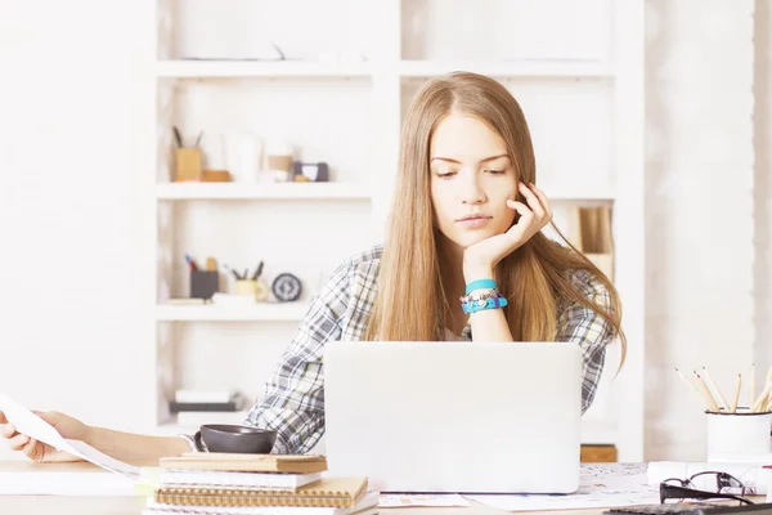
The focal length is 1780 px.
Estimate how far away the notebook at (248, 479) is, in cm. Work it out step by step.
Endpoints: (157, 478), (316, 481)
True size ≈ 17.2 cm
Size in the image = √((316 - 157)² + (481 - 478)²) = 159 px
Depth = focal length × true size / size in the image = 1780 × 17.2 / 159 = 192.6 cm
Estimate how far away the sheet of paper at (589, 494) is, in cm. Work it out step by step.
Endpoints: (465, 496), (657, 486)
True size ≈ 22.8 cm
Size in the image = √((657 - 465)² + (496 - 486)²) = 192 px
Depth = focal length × true size / size in the image = 1780 × 22.8 / 192 = 211.4 cm
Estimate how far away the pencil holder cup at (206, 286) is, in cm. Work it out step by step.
Endpoints: (190, 284), (219, 284)
True size ≈ 6.8 cm
Size in the image = 219 - 190 = 29 px
Depth = focal length × true size / size in the image = 1780 × 6.8 / 29 = 417.4 cm
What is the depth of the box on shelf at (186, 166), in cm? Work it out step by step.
Endpoints: (186, 146), (186, 181)
True size ≈ 8.0 cm
Size in the image = 181 - 146 = 35 px
Depth = focal length × true size / size in the image = 1780 × 8.0 / 35 = 406.9 cm
